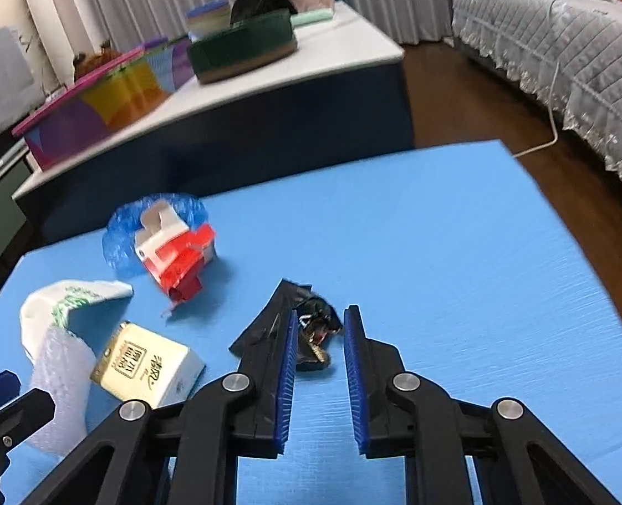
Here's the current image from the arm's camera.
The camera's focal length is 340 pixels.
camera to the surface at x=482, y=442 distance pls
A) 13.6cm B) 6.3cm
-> B)
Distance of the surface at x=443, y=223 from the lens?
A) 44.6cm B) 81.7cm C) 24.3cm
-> C)
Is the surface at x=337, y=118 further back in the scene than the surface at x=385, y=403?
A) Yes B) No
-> A)
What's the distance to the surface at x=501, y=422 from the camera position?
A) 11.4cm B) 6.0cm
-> B)
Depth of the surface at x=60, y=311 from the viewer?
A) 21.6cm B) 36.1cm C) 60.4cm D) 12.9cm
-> A)
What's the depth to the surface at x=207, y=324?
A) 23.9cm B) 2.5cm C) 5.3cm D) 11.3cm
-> A)
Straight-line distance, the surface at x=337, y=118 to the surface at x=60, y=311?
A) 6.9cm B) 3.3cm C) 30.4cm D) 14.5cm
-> C)
